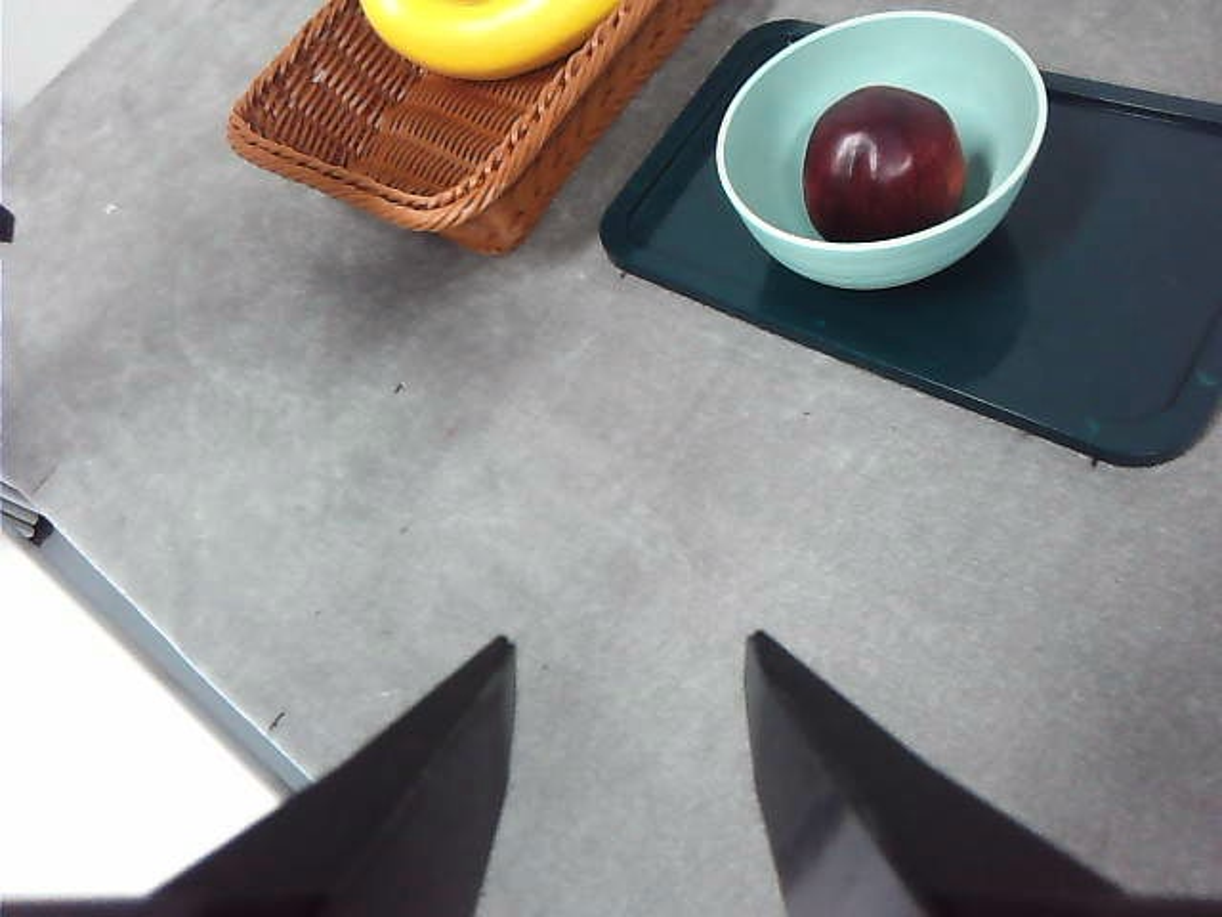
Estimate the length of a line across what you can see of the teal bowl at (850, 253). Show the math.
True size ~ 11.9 cm
Edge pixels: (753, 236), (1022, 50)
Size in pixels = sqrt((1022 - 753)**2 + (236 - 50)**2) = 327 px
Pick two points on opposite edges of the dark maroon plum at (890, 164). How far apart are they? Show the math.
True size ~ 5.9 cm
Edge pixels: (804, 164), (965, 164)
Size in pixels = 965 - 804 = 161 px
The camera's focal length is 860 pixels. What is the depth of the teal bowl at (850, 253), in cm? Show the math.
Distance from the camera = focal length * true size / size in pixels = 860 * 11.9 / 327 = 31.3 cm
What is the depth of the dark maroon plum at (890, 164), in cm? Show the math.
Distance from the camera = focal length * true size / size in pixels = 860 * 5.9 / 161 = 31.5 cm
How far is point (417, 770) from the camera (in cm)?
8.5
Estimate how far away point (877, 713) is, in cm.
28.9
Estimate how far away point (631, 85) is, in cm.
45.3
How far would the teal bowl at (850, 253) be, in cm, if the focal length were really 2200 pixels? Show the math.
Distance from the camera = focal length * true size / size in pixels = 2200 * 11.9 / 327 = 80.1 cm
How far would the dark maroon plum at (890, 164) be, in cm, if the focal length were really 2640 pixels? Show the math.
Distance from the camera = focal length * true size / size in pixels = 2640 * 5.9 / 161 = 96.7 cm
